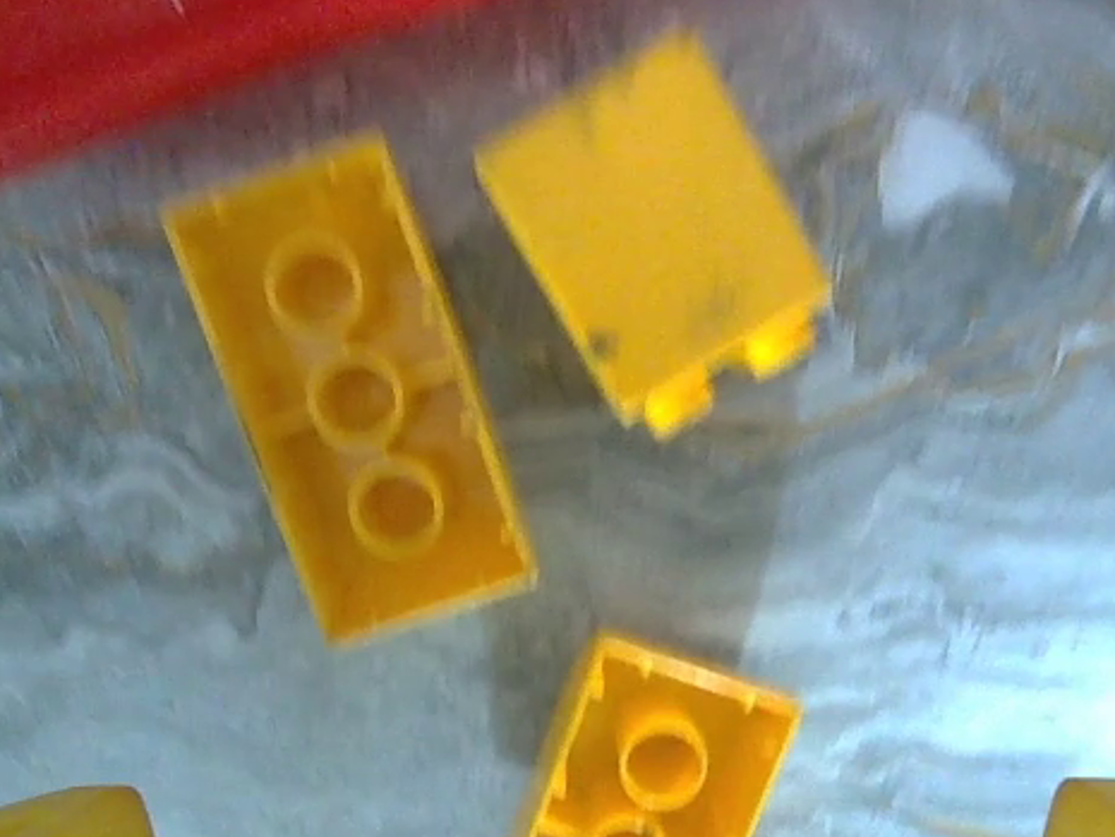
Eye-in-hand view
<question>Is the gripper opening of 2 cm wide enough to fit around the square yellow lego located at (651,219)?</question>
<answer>no</answer>
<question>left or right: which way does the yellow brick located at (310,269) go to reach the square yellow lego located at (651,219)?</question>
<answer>right</answer>
